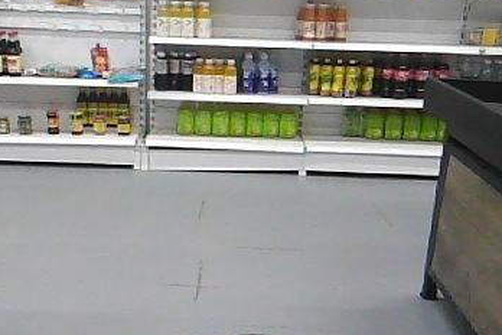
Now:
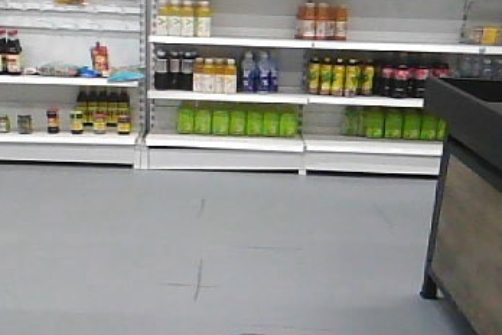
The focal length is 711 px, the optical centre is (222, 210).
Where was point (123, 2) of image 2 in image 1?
[123, 2]
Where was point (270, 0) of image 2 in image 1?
[270, 1]
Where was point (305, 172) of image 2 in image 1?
[305, 173]
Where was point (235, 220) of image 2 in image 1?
[235, 220]
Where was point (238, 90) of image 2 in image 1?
[238, 91]
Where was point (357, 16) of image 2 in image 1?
[356, 17]
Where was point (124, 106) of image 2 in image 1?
[124, 107]
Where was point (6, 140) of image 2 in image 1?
[6, 141]
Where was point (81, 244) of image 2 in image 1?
[81, 245]
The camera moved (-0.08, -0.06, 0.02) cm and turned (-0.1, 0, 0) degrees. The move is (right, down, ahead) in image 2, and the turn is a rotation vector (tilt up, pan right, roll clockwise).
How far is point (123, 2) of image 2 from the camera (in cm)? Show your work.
In image 1: (123, 2)
Lens distortion: small
Corrected for the turn = (123, 2) rotated by (0.1, 0, 0) degrees = (123, 1)
Disparity in y = 1 - 2 = -1 px, too small to triangulate
Estimated depth ≈ 410.9 cm
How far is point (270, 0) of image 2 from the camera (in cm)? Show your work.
In image 1: (270, 1)
Lens distortion: small
Corrected for the turn = (270, 1) rotated by (0.1, 0, 0) degrees = (270, 0)
Disparity in x = 270 - 270 = 0 px, too small to triangulate
Estimated depth ≈ 410.4 cm
